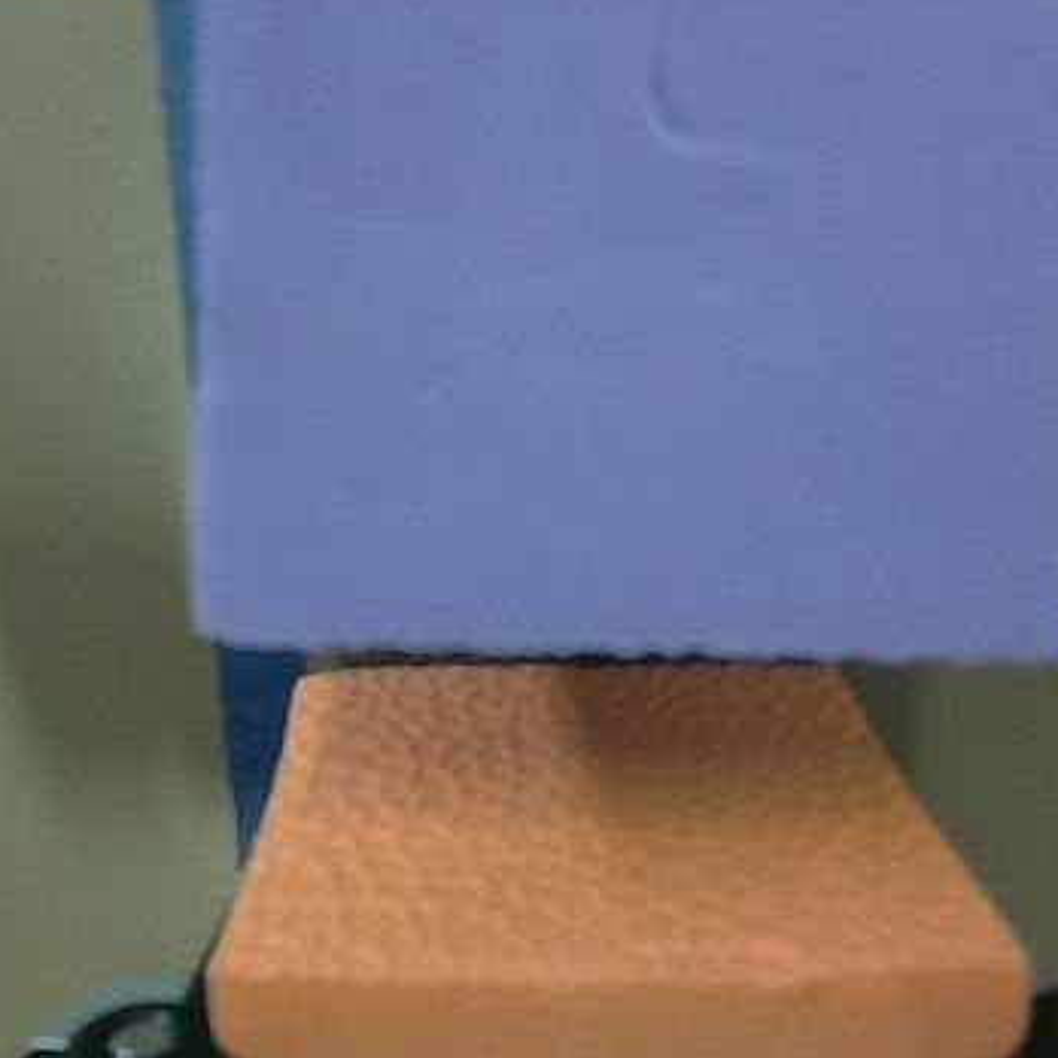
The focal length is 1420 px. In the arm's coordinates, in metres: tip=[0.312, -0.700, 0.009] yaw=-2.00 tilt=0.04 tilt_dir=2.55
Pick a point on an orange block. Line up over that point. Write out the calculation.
Orange block: at (612, 977)
Going straight down, the gripper lands at: (579, 891)
Error right in the image ~ 0.000 m
Error up in the image ~ 0.024 m, after correcting for the viewing angle (in raw pixels, the point is below the landing spot)
Image right, in the arm's axes = (cos(yaw), sin(yaw)) = (cos(-2.00), sin(-2.00)) = (-0.416, -0.909)
Image up, in the arm's axes = (-sin(yaw), cos(yaw)) = (0.909, -0.416)
Move = error right * image right + error up * image up = 0.000 * (-0.416, -0.909) + 0.024 * (0.909, -0.416) = (0.022, -0.010) m
Goal = tip + move = (0.312, -0.700) + (0.022, -0.010) = (0.334, -0.710) m
Distance to move = sqrt(0.022**2 + (-0.010)**2) = 0.024 m
Lined up to begin with (within 0.02 m)? 0.024 >= 0.02, so no
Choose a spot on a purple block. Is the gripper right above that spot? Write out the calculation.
Purple block: at (673, 171)
Going straight down, the gripper lands at: (579, 891)
Error right in the image ~ 0.004 m
Error up in the image ~ 0.078 m
Image right, in the arm's axes = (cos(yaw), sin(yaw)) = (cos(-2.00), sin(-2.00)) = (-0.416, -0.909)
Image up, in the arm's axes = (-sin(yaw), cos(yaw)) = (0.909, -0.416)
Move = error right * image right + error up * image up = 0.004 * (-0.416, -0.909) + 0.078 * (0.909, -0.416) = (0.069, -0.036) m
Goal = tip + move = (0.312, -0.700) + (0.069, -0.036) = (0.381, -0.736) m
Distance to move = sqrt(0.069**2 + (-0.036)**2) = 0.078 m
Lined up (within 0.02 m)? 0.078 >= 0.02, so no
